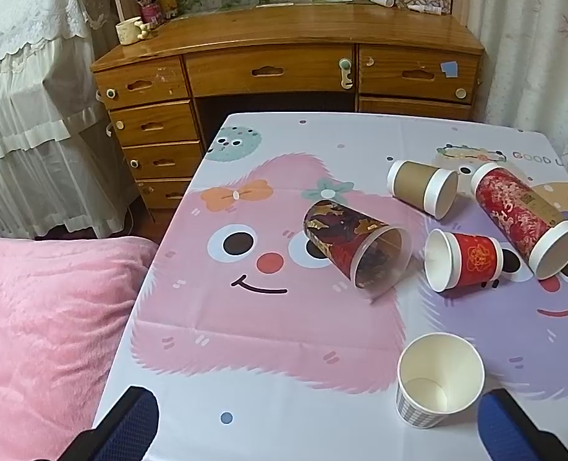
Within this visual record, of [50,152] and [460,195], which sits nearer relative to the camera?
[460,195]

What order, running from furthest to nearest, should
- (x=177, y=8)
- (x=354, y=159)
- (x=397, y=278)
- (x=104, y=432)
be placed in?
(x=177, y=8)
(x=354, y=159)
(x=397, y=278)
(x=104, y=432)

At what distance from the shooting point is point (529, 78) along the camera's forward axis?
2.175 feet

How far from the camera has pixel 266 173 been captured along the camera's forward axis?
656mm

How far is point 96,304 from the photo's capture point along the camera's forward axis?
0.669m

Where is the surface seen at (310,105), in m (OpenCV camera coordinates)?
(0.079, -0.400, 1.172)

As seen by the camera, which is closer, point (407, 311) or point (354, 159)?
point (407, 311)

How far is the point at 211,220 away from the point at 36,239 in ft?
4.920

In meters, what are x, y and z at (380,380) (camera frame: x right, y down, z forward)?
(0.104, 0.162, 0.380)

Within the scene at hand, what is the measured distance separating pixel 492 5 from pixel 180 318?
109.5cm

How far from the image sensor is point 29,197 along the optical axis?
1.457 metres

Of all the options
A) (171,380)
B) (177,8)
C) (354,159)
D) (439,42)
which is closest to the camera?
(171,380)

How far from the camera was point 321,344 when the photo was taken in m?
0.422

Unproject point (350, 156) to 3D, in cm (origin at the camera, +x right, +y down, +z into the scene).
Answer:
(11.7, -13.4, 67.0)

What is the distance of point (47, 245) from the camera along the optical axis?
2.671 feet

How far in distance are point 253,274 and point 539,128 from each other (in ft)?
2.320

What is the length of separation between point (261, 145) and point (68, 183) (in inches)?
42.07

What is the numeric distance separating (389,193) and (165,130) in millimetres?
961

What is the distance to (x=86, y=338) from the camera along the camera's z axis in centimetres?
62.6

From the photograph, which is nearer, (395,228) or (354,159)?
(395,228)

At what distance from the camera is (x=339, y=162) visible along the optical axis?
2.167 ft

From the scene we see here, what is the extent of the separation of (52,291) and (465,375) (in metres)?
0.767

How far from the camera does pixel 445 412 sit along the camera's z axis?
0.269 metres
